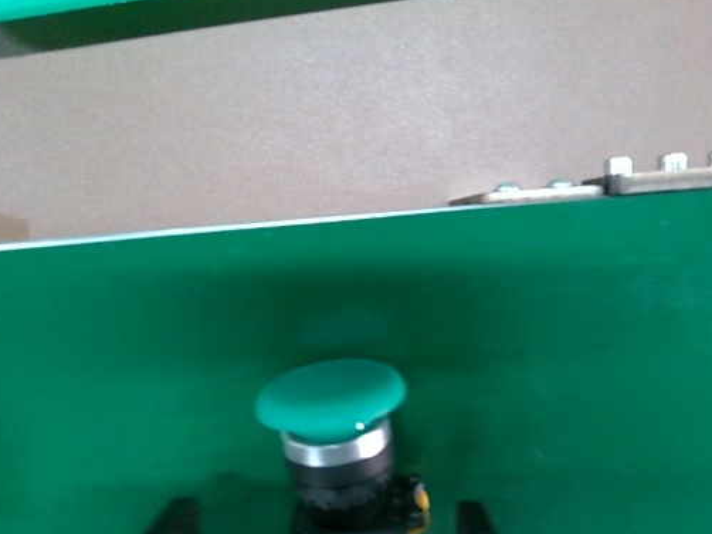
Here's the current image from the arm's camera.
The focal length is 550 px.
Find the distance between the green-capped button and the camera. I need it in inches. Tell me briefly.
5.6 inches from the camera.

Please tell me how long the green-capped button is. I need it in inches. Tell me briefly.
1.5 inches, roughly.

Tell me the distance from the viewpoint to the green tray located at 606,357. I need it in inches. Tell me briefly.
6.0 inches or so.

